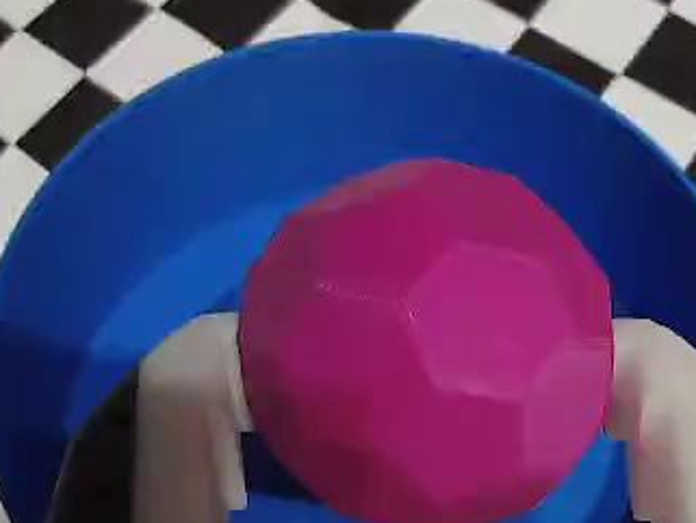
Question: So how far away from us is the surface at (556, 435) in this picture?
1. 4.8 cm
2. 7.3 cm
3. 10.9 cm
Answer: 3. 10.9 cm

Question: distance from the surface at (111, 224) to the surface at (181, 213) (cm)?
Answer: 1.6 cm

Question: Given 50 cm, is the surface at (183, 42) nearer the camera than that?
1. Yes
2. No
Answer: 1. Yes

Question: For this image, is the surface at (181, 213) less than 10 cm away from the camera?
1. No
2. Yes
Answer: 1. No

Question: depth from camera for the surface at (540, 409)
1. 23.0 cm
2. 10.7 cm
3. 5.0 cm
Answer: 2. 10.7 cm

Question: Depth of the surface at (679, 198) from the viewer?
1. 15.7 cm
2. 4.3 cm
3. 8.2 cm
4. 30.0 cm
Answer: 1. 15.7 cm

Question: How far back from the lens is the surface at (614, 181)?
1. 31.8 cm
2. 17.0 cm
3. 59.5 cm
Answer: 2. 17.0 cm

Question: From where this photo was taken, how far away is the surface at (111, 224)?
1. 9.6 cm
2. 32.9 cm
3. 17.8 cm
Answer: 3. 17.8 cm

